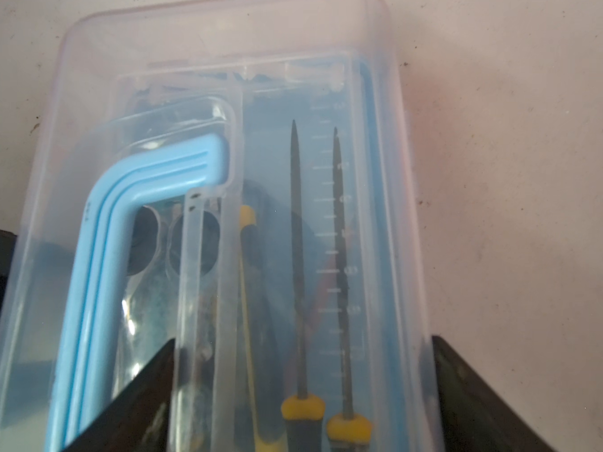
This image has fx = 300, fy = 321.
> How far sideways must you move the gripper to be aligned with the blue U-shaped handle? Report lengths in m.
0.050 m to the left, roughly.
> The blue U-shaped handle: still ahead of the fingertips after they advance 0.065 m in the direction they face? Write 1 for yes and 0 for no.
0
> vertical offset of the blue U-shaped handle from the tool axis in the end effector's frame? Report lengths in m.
Offset is 0.042 m up.
